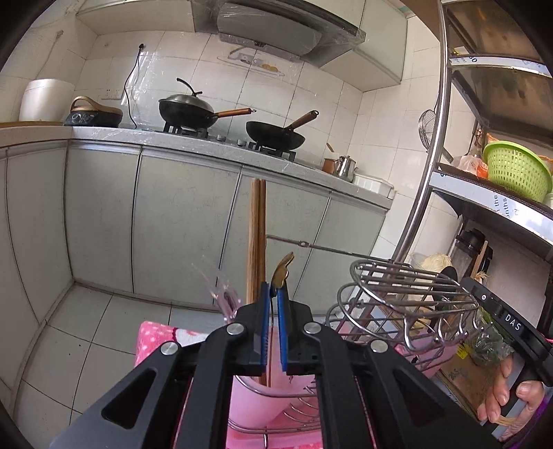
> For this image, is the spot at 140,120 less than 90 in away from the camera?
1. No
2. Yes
2
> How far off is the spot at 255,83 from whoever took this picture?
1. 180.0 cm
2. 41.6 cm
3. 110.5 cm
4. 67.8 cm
3
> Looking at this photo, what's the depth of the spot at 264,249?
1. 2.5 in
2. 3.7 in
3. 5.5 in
3
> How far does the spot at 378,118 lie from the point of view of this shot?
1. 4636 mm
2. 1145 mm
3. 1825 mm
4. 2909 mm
2
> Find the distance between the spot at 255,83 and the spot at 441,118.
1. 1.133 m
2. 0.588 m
1
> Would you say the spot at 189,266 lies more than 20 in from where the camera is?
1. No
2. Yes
2
